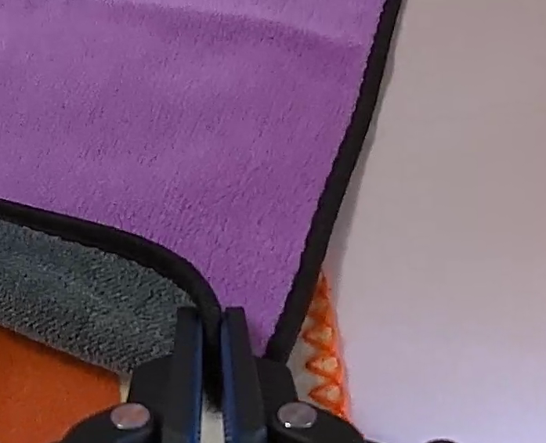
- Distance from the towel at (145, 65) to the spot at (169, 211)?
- 7.3 centimetres
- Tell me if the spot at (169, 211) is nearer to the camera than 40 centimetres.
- Yes
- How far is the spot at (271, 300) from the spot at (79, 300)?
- 6.2 centimetres
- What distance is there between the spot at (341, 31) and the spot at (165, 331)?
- 14.9 centimetres
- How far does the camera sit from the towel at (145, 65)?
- 19.7 centimetres
